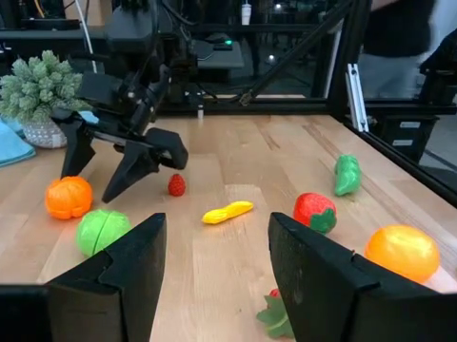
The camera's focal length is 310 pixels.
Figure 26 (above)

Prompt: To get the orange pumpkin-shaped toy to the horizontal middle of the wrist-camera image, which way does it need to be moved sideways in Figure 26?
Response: right

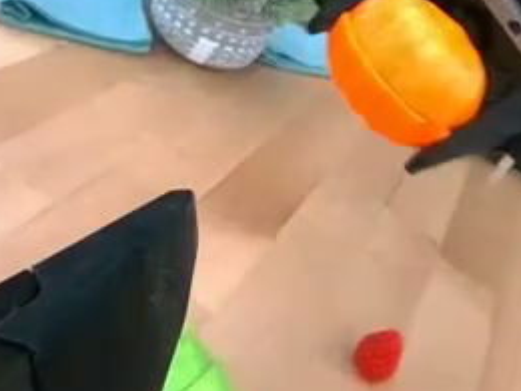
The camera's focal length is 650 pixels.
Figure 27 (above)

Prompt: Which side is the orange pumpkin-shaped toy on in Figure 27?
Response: right

